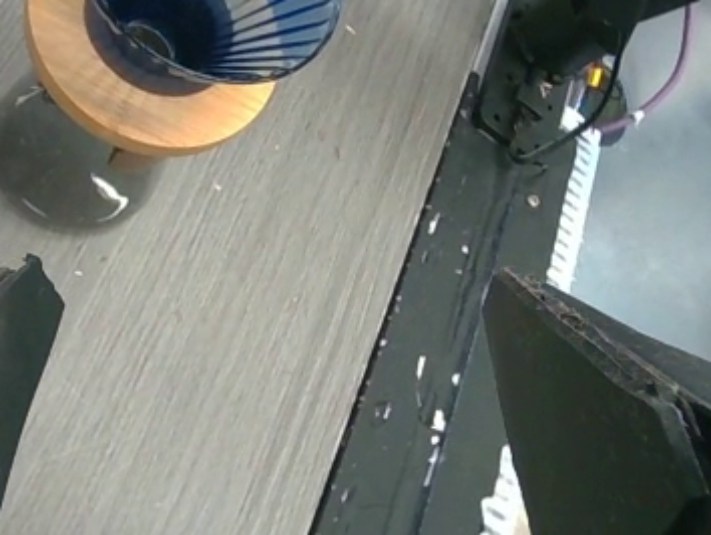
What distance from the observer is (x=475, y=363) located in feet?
1.690

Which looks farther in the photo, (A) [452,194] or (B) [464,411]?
(A) [452,194]

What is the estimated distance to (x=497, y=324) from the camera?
0.147 metres

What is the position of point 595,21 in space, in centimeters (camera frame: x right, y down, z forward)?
(15.9, -16.3, 52.4)

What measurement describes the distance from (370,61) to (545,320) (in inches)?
16.97

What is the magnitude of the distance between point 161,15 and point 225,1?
27 mm

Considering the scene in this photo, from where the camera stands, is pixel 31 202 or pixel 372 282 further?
pixel 372 282

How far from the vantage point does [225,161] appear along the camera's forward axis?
1.480 ft

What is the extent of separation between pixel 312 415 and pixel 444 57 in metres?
0.277

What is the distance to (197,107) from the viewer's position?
28.7 centimetres

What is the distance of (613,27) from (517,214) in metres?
0.140

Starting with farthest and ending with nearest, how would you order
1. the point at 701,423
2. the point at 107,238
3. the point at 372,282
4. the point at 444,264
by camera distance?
the point at 444,264, the point at 372,282, the point at 107,238, the point at 701,423

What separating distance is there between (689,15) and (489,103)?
308mm

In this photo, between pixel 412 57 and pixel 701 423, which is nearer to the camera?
pixel 701 423

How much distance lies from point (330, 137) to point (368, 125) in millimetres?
33

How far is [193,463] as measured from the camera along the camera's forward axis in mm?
404

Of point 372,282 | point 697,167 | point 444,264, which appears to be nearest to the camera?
point 372,282

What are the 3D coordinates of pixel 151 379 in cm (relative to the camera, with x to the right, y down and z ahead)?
(-10.4, 5.6, 40.1)

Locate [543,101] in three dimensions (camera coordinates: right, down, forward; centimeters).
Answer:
(14.0, -12.5, 59.6)

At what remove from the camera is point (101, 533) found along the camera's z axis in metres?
0.373

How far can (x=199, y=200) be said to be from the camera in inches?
17.21

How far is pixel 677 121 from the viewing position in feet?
2.289

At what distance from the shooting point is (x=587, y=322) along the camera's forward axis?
11.7 cm
